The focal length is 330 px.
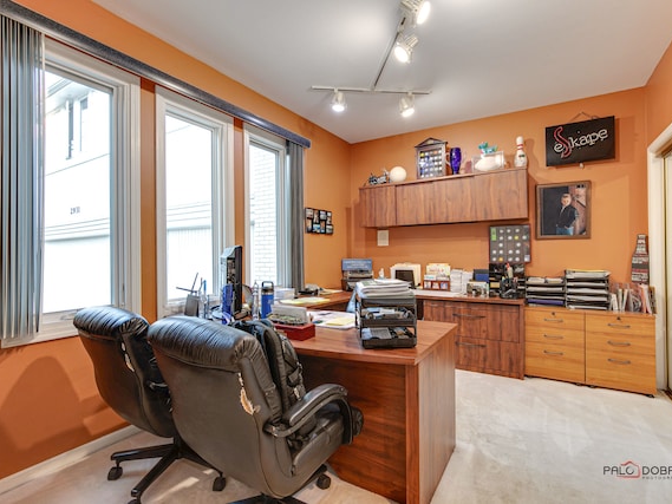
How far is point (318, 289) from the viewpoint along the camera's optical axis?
3.85 meters

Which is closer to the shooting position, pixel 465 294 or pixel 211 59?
pixel 211 59

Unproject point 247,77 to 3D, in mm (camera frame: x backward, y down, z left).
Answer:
(-3117, -1651, 835)

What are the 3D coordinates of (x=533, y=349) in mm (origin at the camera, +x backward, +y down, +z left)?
(-3280, 982, -1978)

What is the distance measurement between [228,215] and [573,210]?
3.57m

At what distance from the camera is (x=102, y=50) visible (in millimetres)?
2141

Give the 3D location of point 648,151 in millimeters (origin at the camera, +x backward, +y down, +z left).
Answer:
(-3089, -951, -2964)

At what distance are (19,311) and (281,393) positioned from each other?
1617mm

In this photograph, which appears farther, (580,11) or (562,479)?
(580,11)

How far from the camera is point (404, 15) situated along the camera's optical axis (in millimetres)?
2220

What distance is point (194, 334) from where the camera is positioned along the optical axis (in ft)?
3.92

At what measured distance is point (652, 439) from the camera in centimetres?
219

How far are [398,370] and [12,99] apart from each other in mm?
2490

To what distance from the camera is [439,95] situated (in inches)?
134

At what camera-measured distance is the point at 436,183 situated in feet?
13.2

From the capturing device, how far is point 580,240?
350cm

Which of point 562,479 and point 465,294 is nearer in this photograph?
point 562,479

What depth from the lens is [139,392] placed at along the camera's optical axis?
1.62 m

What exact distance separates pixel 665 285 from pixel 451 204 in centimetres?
205

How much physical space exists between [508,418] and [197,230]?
302 cm

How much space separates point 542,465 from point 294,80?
3553mm

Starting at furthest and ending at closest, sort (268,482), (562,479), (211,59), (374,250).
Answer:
(374,250), (211,59), (562,479), (268,482)

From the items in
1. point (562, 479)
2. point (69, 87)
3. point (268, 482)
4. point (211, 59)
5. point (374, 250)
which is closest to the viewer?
point (268, 482)
